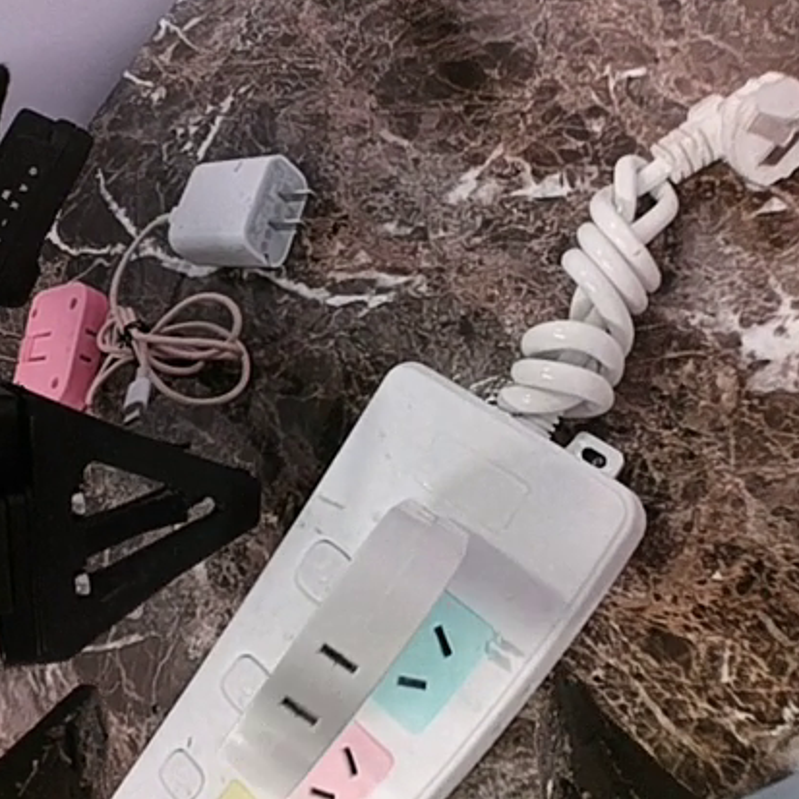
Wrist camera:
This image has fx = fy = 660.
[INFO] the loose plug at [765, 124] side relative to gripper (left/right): Right
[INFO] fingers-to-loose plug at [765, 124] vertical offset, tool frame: 9 cm up
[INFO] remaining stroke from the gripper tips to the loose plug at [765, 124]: 10 cm
